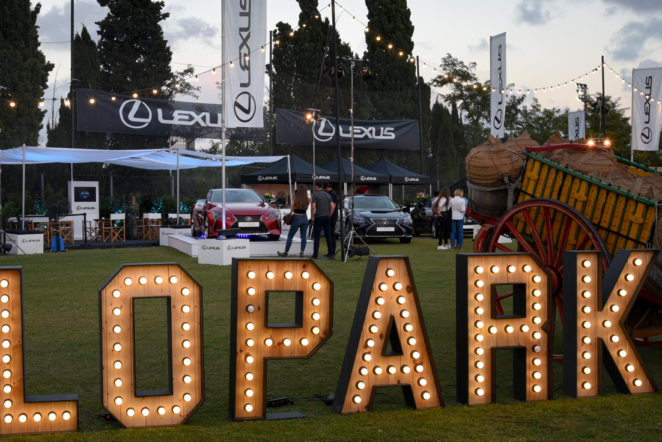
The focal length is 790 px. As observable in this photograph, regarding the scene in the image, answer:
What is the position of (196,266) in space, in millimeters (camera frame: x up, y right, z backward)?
(-906, -2687, -15648)

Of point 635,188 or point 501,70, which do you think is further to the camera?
point 501,70

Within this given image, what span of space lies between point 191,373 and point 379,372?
1222 millimetres

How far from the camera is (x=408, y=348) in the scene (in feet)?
17.2

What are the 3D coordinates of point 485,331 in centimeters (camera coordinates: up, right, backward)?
(-73, 102, -541)

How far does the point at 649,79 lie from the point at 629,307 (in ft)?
81.6

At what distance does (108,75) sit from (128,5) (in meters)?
4.02

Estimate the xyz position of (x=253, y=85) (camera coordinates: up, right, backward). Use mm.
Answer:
(2485, -1425, -14478)

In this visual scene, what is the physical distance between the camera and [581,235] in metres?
6.91

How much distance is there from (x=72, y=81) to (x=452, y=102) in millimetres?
28658

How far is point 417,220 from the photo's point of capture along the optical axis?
27.2m

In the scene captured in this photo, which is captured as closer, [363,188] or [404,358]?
[404,358]

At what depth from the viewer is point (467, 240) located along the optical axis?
27.3 metres

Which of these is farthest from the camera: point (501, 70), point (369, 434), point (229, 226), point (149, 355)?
point (501, 70)

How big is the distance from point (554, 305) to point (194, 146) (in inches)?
1159

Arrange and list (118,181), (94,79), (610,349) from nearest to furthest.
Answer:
(610,349) → (118,181) → (94,79)

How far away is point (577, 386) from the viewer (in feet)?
18.8

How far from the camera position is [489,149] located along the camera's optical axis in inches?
309

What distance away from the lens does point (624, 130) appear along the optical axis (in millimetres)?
50798

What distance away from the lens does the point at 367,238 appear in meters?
23.1

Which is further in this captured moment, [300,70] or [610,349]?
[300,70]

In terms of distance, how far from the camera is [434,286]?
1218 centimetres

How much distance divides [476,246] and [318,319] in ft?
10.7
